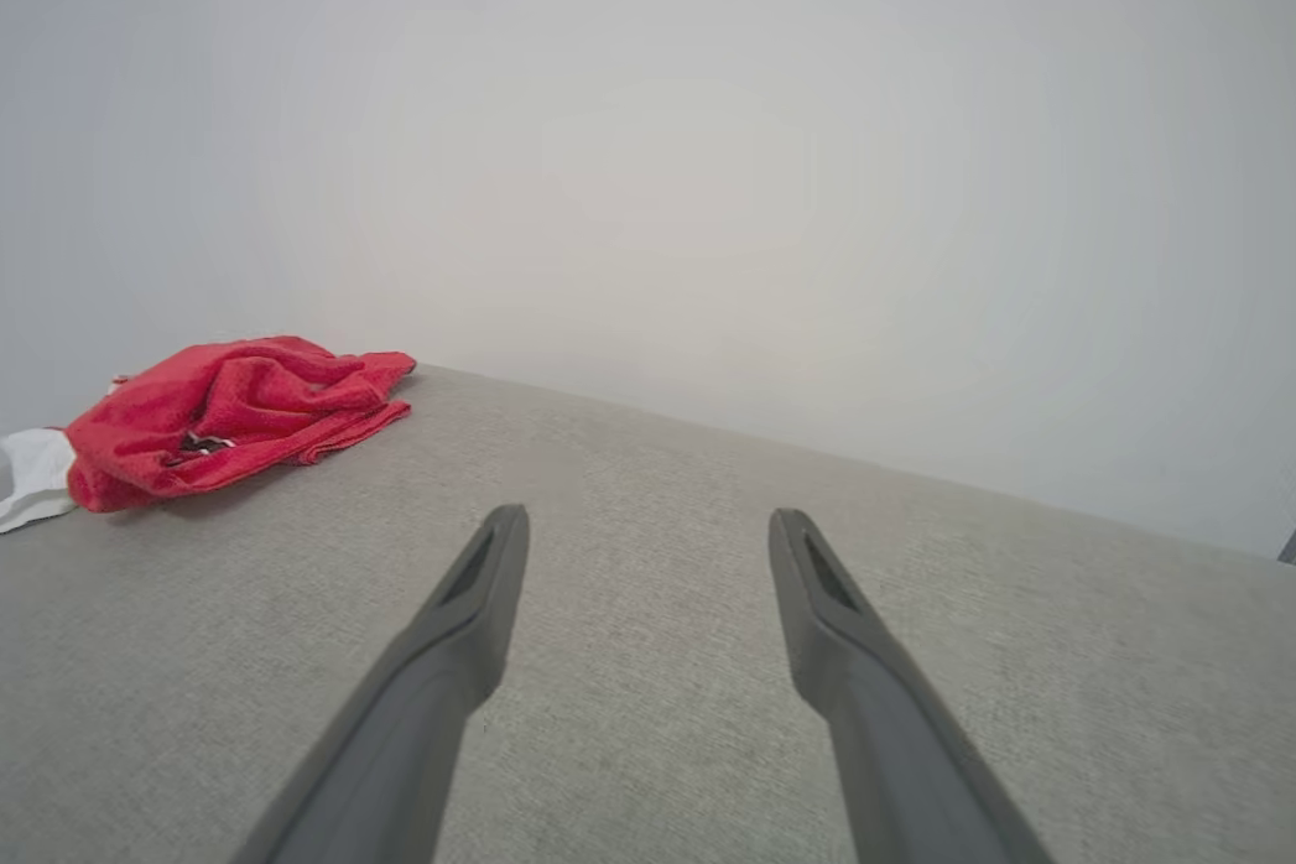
### How long is the garment at pixel (238, 407) physically?
A: 42 cm B: 22 cm
B

